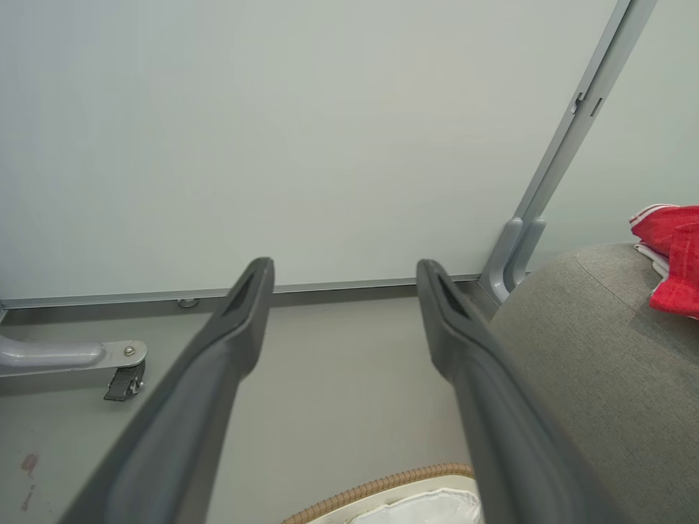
Given the couch at (598, 380) and the spot at (485, 83), the farther one from the lens is the spot at (485, 83).
Looking at the spot at (584, 369) and the spot at (293, 345), the camera sits closer to the spot at (584, 369).
From the lens, the spot at (341, 420) is about 58.2 centimeters away.
The distance between the lens and the spot at (128, 27) is 37.6 centimeters.
Of the spot at (293, 503) and the spot at (79, 61), the lower depth value goes to the spot at (79, 61).
distance from the couch at (598, 380) to the spot at (341, 420) is roughly 36.2 centimeters
